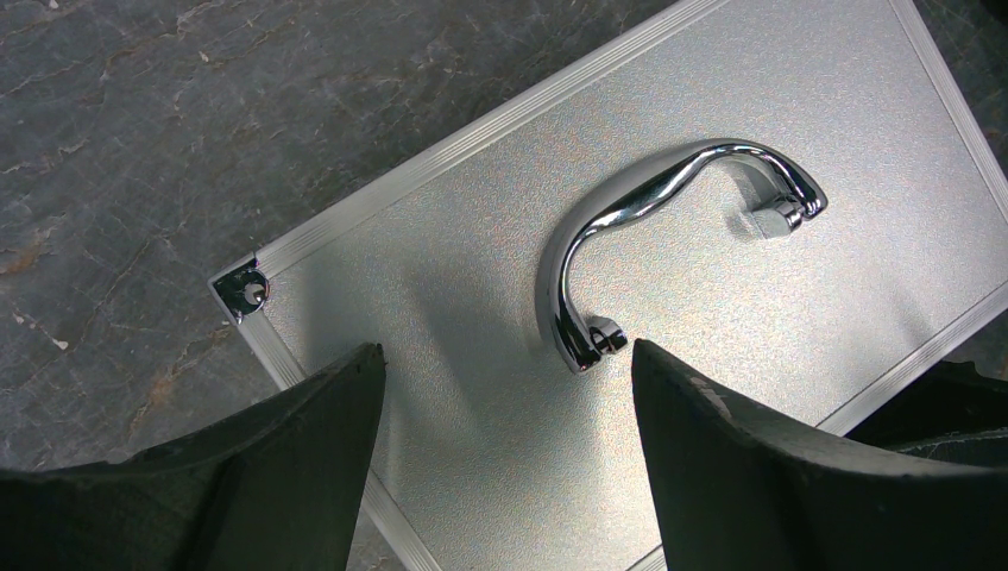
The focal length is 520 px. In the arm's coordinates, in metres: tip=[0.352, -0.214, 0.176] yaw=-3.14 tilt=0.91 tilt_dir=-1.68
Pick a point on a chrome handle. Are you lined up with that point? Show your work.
Chrome handle: at (590, 338)
Where the gripper would land, going straight down: (501, 348)
Offset right in the image: about 0.025 m
Offset up in the image: about 0.003 m
Image right, in the arm's axes = (cos(yaw), sin(yaw)) = (cos(-3.14), sin(-3.14)) = (-1.000, -0.002)
Image up, in the arm's axes = (-sin(yaw), cos(yaw)) = (0.002, -1.000)
Move = offset right * image right + offset up * image up = 0.025 * (-1.000, -0.002) + 0.003 * (0.002, -1.000) = (-0.025, -0.003) m
Target = tip + move = (0.352, -0.214) + (-0.025, -0.003) = (0.327, -0.217) m
Distance to move = sqrt((-0.025)^2 + (-0.003)^2) = 0.025 m
Lined up (within 0.02 m)? 0.025 >= 0.02, so no
